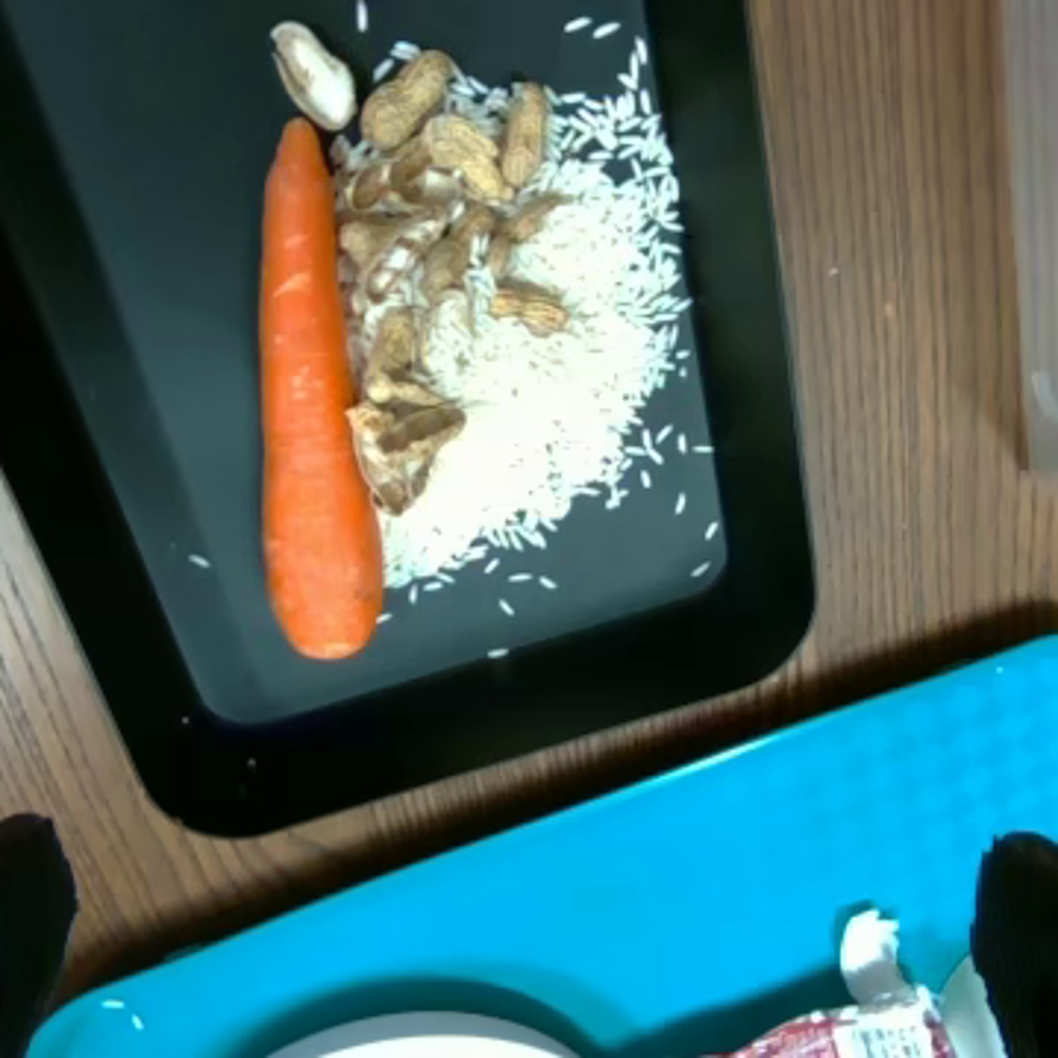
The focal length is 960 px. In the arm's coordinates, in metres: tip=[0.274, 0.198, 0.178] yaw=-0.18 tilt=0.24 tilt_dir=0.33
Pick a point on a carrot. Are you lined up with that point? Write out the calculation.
Carrot: at (318, 504)
Spot straight below the gripper: (393, 463)
Offset right in the picture ≈ -0.019 m
Offset up in the picture ≈ -0.009 m
Picture right, in the arm's axes = (cos(yaw), sin(yaw)) = (cos(-0.18), sin(-0.18)) = (0.984, -0.179)
Picture up, in the arm's axes = (-sin(yaw), cos(yaw)) = (0.179, 0.984)
Move = offset right × picture right + offset up × picture up = -0.019 × (0.984, -0.179) + (-0.009) × (0.179, 0.984) = (-0.020, -0.005) m
Target = tip + move = (0.274, 0.198) + (-0.020, -0.005) = (0.254, 0.193) m
Length of the move = √((-0.020)² + (-0.005)²) = 0.021 m
Lined up (within 0.02 m)? 0.021 ≥ 0.02, so no
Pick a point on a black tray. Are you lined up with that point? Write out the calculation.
Black tray: at (63, 121)
Spot straight below the gripper: (393, 463)
Offset right in the picture ≈ -0.073 m
Offset up in the picture ≈ 0.080 m
Picture right, in the arm's axes = (cos(yaw), sin(yaw)) = (cos(-0.18), sin(-0.18)) = (0.984, -0.179)
Picture up, in the arm's axes = (-sin(yaw), cos(yaw)) = (0.179, 0.984)
Move = offset right × picture right + offset up × picture up = -0.073 × (0.984, -0.179) + 0.080 × (0.179, 0.984) = (-0.058, 0.092) m
Target = tip + move = (0.274, 0.198) + (-0.058, 0.092) = (0.216, 0.290) m
Length of the move = √((-0.058)² + 0.092²) = 0.109 m
Lined up (within 0.02 m)? 0.109 ≥ 0.02, so no
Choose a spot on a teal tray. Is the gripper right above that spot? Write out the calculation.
Teal tray: at (624, 927)
Spot straight below the gripper: (393, 463)
Offset right in the picture ≈ 0.078 m
Offset up in the picture ≈ -0.186 m
Picture right, in the arm's axes = (cos(yaw), sin(yaw)) = (cos(-0.18), sin(-0.18)) = (0.984, -0.179)
Picture up, in the arm's axes = (-sin(yaw), cos(yaw)) = (0.179, 0.984)
Move = offset right × picture right + offset up × picture up = 0.078 × (0.984, -0.179) + (-0.186) × (0.179, 0.984) = (0.043, -0.197) m
Target = tip + move = (0.274, 0.198) + (0.043, -0.197) = (0.317, 0.001) m
Length of the move = √(0.043² + (-0.197)²) = 0.202 m
Lined up (within 0.02 m)? 0.202 ≥ 0.02, so no
